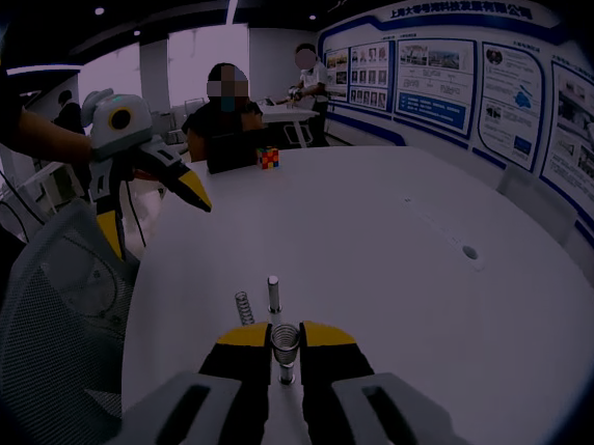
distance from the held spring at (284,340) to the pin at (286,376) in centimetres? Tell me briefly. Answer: Straight line: 9.4 cm.
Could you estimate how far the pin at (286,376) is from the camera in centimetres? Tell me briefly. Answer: Approximately 16.4 cm.
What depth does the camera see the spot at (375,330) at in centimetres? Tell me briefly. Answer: Roughly 22.9 cm from the viewpoint.
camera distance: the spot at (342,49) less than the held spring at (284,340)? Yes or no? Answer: No
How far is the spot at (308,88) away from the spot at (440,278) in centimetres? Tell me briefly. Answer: Roughly 257.4 cm in a straight line.
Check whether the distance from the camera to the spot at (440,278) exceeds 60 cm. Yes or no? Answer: No
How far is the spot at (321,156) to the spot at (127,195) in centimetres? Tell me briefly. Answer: My estimate is 273.0 cm.
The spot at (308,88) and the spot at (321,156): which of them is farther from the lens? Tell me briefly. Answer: It's the spot at (308,88).
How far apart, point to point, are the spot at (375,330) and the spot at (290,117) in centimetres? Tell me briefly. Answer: Roughly 216.8 cm in a straight line.
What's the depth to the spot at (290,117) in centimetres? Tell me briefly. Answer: 203.7 cm or so.
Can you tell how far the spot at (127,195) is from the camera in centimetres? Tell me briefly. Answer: It's 222.8 cm away.
